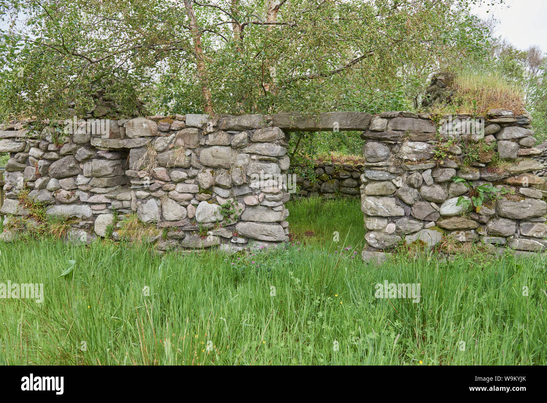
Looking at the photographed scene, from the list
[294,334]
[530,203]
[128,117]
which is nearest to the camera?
[294,334]

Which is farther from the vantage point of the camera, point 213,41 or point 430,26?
point 213,41

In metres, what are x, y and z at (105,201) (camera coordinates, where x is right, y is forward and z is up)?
(-2.49, 4.67, 0.00)

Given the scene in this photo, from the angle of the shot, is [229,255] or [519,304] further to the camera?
[229,255]

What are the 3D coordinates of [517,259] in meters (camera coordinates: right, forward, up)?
(2.83, 3.65, -0.67)

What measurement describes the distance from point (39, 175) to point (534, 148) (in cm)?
683

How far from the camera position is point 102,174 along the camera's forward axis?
15.1 ft

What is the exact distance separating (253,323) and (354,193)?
618 cm

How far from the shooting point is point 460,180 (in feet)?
13.2

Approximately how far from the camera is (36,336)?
2.21 metres

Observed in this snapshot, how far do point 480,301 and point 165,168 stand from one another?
3986 millimetres

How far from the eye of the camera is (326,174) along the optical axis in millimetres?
8281

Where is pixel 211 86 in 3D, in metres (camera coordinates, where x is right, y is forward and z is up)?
(-0.85, 4.31, 1.58)

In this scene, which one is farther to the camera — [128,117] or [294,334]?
[128,117]

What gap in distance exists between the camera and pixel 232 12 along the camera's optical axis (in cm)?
460

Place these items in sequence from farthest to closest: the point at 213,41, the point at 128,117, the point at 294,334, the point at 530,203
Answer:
the point at 213,41, the point at 128,117, the point at 530,203, the point at 294,334

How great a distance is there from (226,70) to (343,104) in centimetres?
232

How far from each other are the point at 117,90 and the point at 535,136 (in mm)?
15760

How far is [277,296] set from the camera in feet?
9.39

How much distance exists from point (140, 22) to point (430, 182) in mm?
4539

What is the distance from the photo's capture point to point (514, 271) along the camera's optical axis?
3.28 meters

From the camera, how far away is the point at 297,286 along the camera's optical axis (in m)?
2.92

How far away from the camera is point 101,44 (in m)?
4.47
